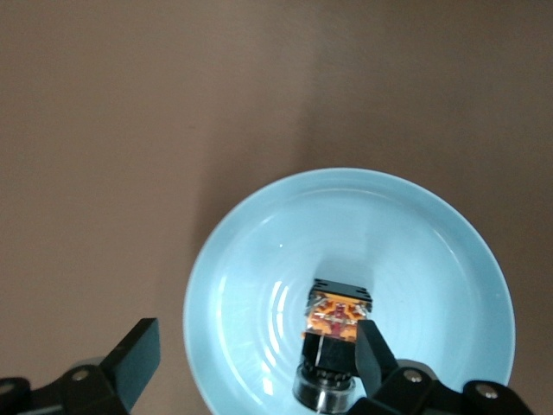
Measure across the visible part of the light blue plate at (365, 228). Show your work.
Physical size: about 18.1 cm
Opposite edges: (184, 312), (496, 263)
Apparent size = sqrt((496 - 184)^2 + (312 - 263)^2) = 316 px
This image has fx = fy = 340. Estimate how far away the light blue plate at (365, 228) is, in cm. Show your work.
Distance from the camera = focal length * physical size / apparent size = 340 * 18.1 / 316 = 19.5 cm
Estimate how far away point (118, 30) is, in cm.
22.1
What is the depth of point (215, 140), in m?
0.21
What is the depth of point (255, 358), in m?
0.21
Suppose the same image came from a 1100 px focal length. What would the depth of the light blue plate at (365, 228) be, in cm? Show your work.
Distance from the camera = focal length * physical size / apparent size = 1100 * 18.1 / 316 = 63.0 cm
